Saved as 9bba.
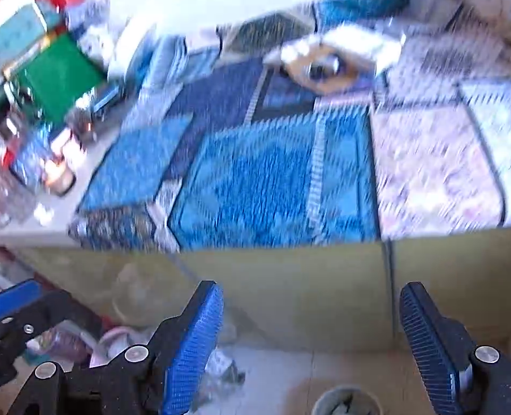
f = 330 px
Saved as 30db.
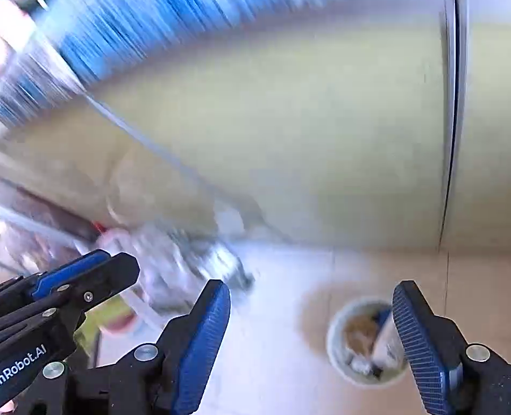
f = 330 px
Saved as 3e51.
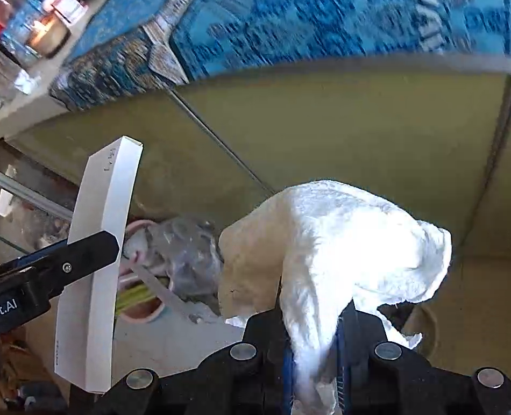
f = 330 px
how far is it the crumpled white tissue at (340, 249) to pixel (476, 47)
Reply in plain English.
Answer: The straight-line distance between the crumpled white tissue at (340, 249) and pixel (476, 47) is 12.8 centimeters.
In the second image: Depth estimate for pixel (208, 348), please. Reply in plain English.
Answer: Seen from the camera, pixel (208, 348) lies at a depth of 8.9 centimeters.
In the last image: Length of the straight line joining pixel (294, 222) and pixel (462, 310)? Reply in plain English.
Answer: The distance from pixel (294, 222) to pixel (462, 310) is 67.6 centimeters.
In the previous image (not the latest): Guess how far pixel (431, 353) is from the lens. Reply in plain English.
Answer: From the lens, pixel (431, 353) is about 6.8 centimeters away.
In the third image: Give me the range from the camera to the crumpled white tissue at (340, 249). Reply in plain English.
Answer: The camera's distance to the crumpled white tissue at (340, 249) comes out to 10.3 centimeters.
